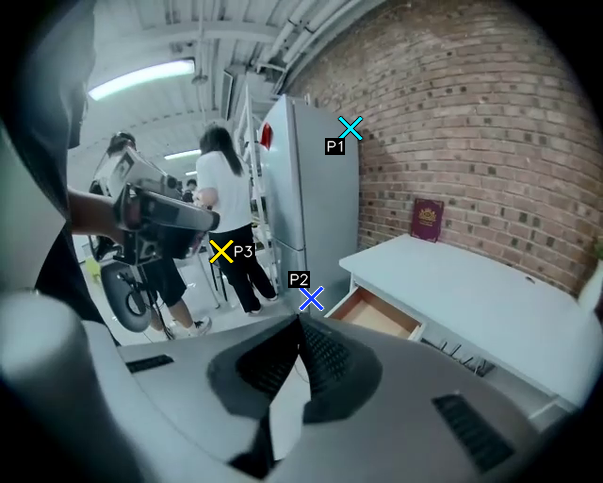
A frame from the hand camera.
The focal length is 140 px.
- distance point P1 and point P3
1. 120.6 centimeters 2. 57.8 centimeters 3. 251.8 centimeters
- 1
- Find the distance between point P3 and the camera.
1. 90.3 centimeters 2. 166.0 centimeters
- 1
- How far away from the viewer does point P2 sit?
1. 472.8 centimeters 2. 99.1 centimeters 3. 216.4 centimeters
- 2
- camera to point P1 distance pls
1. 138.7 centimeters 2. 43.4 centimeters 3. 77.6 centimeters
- 3
